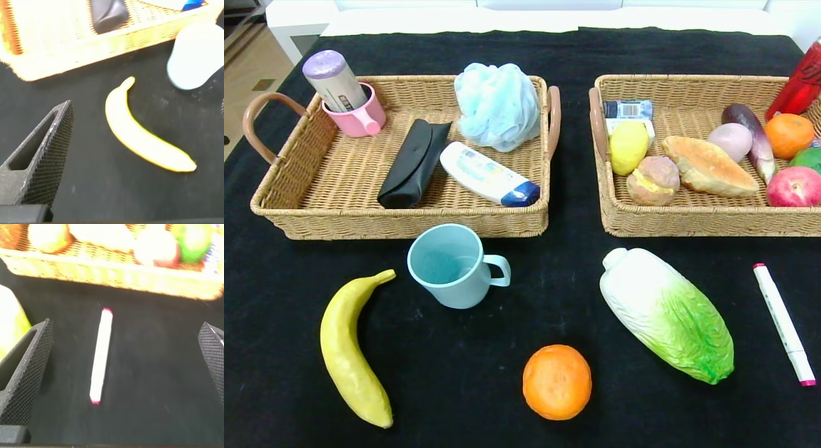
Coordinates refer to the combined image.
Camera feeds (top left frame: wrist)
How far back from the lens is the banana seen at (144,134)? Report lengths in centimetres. 30.9 centimetres
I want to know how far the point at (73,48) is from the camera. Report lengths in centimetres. 32.1 centimetres
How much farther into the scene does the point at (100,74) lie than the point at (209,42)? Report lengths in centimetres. 7.1 centimetres
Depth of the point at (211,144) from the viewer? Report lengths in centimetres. 32.5 centimetres
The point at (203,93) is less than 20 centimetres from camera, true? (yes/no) No
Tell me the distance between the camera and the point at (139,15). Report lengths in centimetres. 39.3 centimetres
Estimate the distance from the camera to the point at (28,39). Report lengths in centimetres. 38.8 centimetres
